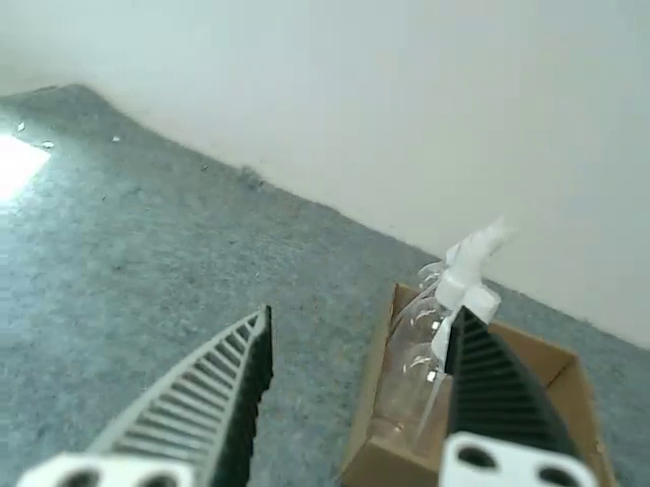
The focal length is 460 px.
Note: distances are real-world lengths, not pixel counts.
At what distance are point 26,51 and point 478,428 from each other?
0.730 meters

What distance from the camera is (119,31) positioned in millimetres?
544

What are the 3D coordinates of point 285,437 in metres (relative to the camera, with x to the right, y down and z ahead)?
(-0.025, 0.127, 0.304)

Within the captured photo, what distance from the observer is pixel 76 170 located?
0.479 m

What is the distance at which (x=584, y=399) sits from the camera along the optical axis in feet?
1.145

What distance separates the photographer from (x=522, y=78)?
42.7 cm

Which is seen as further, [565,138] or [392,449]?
[565,138]

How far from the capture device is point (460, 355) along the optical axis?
107 millimetres

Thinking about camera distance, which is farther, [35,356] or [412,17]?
[412,17]

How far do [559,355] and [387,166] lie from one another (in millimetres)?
256

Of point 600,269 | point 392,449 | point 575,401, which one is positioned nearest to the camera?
point 392,449

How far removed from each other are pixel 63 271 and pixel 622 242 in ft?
1.722

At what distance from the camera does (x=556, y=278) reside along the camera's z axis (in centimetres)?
51.1

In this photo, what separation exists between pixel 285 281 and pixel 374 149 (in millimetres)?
185

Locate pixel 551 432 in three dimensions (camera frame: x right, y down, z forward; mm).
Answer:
(40, 33, 80)

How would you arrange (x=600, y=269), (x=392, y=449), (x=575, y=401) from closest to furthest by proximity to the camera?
1. (x=392, y=449)
2. (x=575, y=401)
3. (x=600, y=269)

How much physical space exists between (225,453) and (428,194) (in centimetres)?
46.0

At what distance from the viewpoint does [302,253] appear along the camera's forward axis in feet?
1.547

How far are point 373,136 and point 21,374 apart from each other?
381 mm

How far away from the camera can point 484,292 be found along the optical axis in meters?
0.231

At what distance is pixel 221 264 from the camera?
1.395 feet

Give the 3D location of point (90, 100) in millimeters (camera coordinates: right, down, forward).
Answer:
(-299, -186, 589)

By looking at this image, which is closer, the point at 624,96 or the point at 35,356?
the point at 35,356
